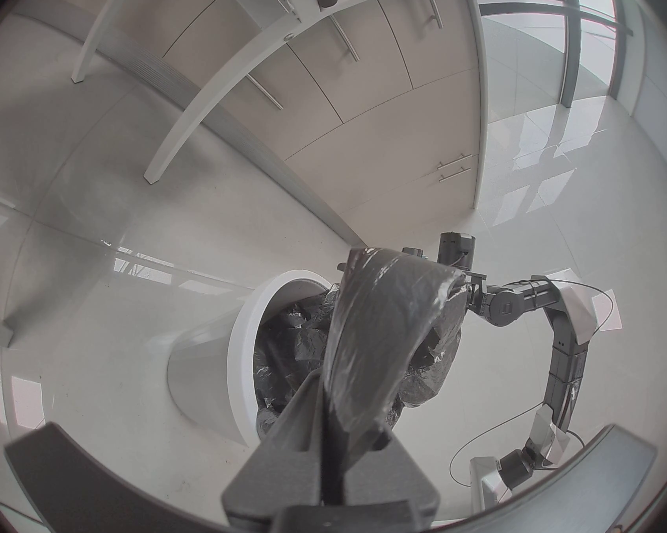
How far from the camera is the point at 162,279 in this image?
0.950 ft

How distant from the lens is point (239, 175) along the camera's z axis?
56.7 centimetres

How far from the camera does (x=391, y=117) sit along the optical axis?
1.691 ft

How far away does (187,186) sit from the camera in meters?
0.386

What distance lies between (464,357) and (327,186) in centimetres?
96.8

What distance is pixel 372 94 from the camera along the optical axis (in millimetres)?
445

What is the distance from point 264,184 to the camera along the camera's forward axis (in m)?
0.677

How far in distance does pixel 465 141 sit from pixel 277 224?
2.474 feet

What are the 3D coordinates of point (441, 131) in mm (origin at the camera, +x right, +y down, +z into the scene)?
(367, -455, 564)

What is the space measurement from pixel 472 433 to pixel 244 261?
48.33 inches

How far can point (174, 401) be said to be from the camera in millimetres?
230

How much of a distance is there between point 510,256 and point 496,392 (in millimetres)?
668

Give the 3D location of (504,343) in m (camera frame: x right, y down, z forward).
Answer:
(0.796, 0.356, 0.743)

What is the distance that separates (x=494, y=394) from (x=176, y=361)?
3.804 ft

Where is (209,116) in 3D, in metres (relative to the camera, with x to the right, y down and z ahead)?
(-0.364, -0.446, 0.456)

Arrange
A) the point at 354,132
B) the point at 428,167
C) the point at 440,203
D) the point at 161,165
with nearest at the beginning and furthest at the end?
the point at 161,165
the point at 354,132
the point at 428,167
the point at 440,203

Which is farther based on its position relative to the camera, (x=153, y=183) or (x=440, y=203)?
(x=440, y=203)

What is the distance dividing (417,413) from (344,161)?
112.6 centimetres

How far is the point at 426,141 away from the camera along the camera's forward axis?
0.604 meters

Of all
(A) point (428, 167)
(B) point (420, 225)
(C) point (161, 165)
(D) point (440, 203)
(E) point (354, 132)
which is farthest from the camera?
(B) point (420, 225)

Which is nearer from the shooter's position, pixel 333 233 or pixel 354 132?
pixel 354 132

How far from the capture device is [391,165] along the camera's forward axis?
0.691m

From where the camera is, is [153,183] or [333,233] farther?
[333,233]
